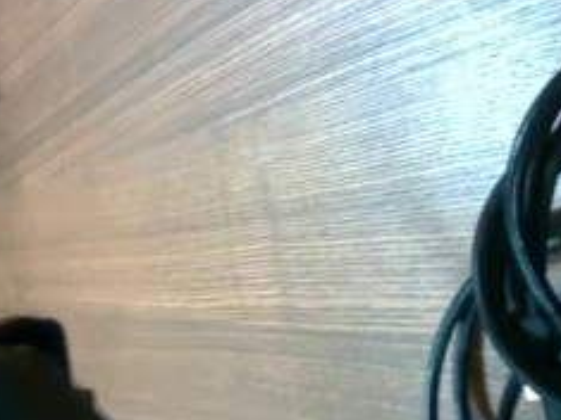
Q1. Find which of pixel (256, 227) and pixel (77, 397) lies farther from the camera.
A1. Looks like pixel (256, 227).

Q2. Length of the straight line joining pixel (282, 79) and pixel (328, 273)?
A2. Just about 89 millimeters.

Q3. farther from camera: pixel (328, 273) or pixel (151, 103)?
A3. That's pixel (151, 103).

